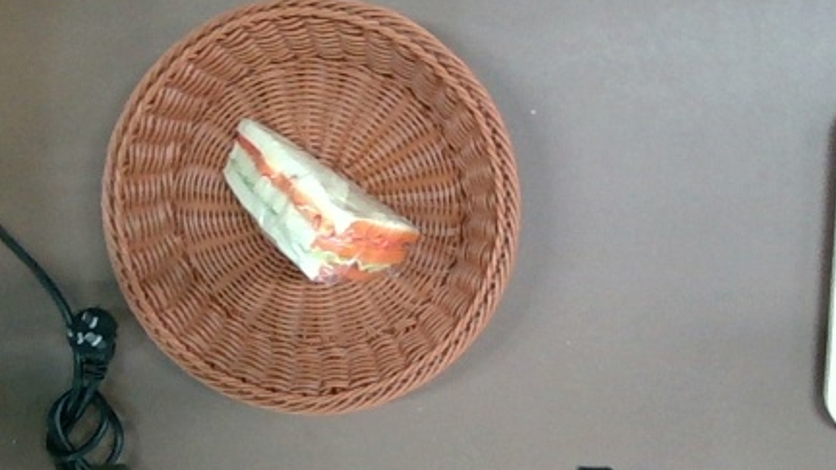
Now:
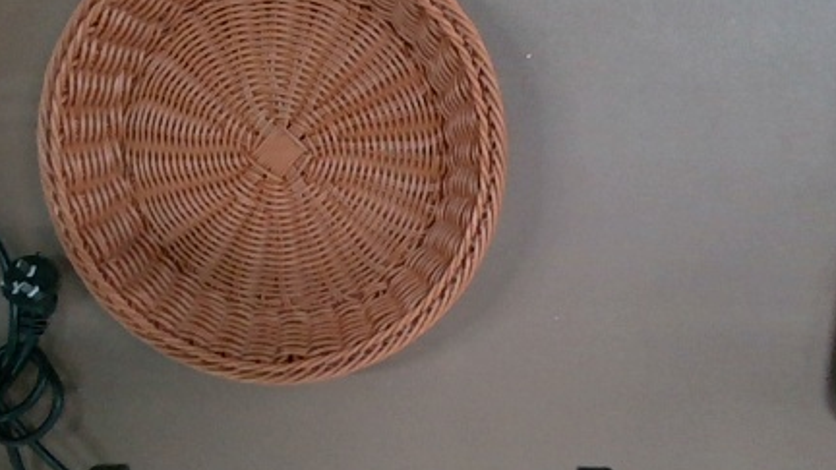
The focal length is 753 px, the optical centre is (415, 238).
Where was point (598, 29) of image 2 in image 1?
[593, 86]
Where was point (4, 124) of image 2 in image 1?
[65, 191]
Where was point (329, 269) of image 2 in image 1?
[363, 309]
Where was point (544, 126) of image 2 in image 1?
[549, 173]
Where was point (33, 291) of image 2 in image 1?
[97, 340]
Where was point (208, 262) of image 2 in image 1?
[253, 306]
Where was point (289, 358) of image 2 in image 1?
[332, 391]
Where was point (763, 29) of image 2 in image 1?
[737, 80]
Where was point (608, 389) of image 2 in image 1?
[618, 405]
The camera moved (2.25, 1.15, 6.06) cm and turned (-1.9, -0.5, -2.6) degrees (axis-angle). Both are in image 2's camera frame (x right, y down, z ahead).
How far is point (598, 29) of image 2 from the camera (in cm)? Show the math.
In image 1: (593, 86)
Lens distortion: small
Corrected for the turn = (593, 86) rotated by (1.9, 0.5, 2.6) degrees = (609, 68)
Disparity in y = 68 - 29 = 39 px
Pixels from centre = 68 - 238 = -170 px
Depth = (focal length · move down - pixels from centre · move ahead) / disparity = (753 · 1.15 - (-170) · 6.06) / 39 = (865.95 - (-1030.2)) / 39 = 1896.15 / 39 = 48.6 cm
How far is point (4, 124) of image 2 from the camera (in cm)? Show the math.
In image 1: (65, 191)
Lens distortion: small
Corrected for the turn = (65, 191) rotated by (1.9, 0.5, 2.6) degrees = (75, 150)
Disparity in x = 75 - 4 = 71 px
Pixels from centre = 75 - 415 = -340 px
Depth = (focal length · move right - pixels from centre · move ahead) / disparity = (753 · 2.25 - (-340) · 6.06) / 71 = (1694.25 - (-2060.4)) / 71 = 3754.65 / 71 = 52.9 cm
